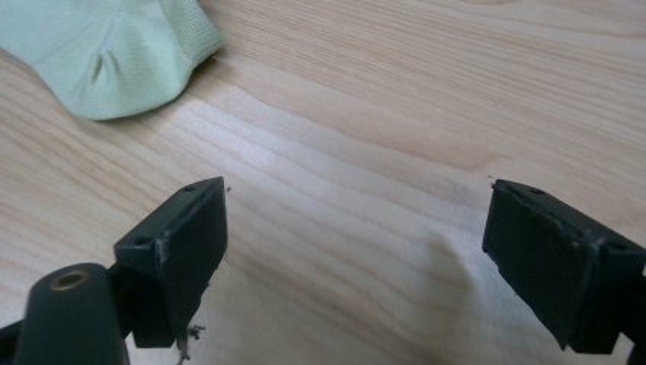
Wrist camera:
the depth at the spot at pixel (421, 336)? I need it in meters. Answer in JSON.
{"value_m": 0.10}
Quick check: how far is the spot at pixel (369, 99) from the spot at pixel (134, 239)? I need it in meters. Answer in JSON.
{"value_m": 0.11}
Would you say the spot at pixel (369, 99) is behind the spot at pixel (134, 239), depth-wise, from the camera's view? Answer in JSON.
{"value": true}
The spot at pixel (602, 231) is how far from the camera? I need it in meters. Answer in JSON.
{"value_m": 0.06}
Please tell me the depth of the spot at pixel (584, 216) as seen from the camera. I need it in meters. Answer in JSON.
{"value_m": 0.07}
Checking: how far is the spot at pixel (552, 317) from my camera right now? I need it in meters. Answer in JSON.
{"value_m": 0.07}
Could you estimate how far the spot at pixel (207, 256) is from the camera? I need it in meters. Answer in JSON.
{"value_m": 0.08}
